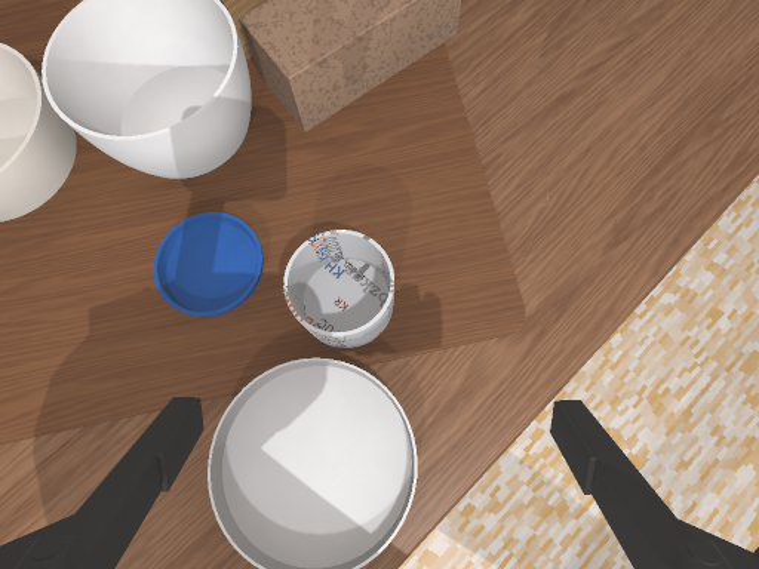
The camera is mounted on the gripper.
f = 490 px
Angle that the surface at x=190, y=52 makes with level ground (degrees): 72
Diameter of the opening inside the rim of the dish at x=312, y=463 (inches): 4
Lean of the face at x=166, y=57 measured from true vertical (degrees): 18
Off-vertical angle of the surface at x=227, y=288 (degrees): 90
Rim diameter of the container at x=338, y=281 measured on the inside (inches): 2
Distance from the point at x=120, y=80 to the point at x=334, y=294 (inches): 8
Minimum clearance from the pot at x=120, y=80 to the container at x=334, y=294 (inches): 3
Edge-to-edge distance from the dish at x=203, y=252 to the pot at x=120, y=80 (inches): 1
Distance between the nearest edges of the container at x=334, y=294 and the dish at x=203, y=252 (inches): 1
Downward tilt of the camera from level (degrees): 73
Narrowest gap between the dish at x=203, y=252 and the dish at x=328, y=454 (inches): 2
